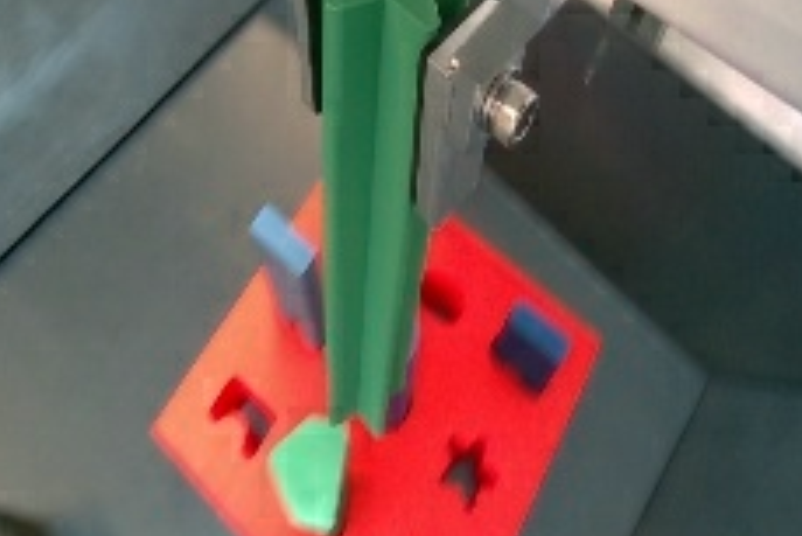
Operator: Planning a pinch grasp: is the stubby green block at pixel column 306, row 467 narrower than the 2 centimeters finger gap?
a: Yes
b: No
Robot: b
Operator: How far does the stubby green block at pixel column 306, row 467 sit from the red board at pixel column 401, row 502?
a: 11.3 centimeters
b: 23.2 centimeters
Robot: a
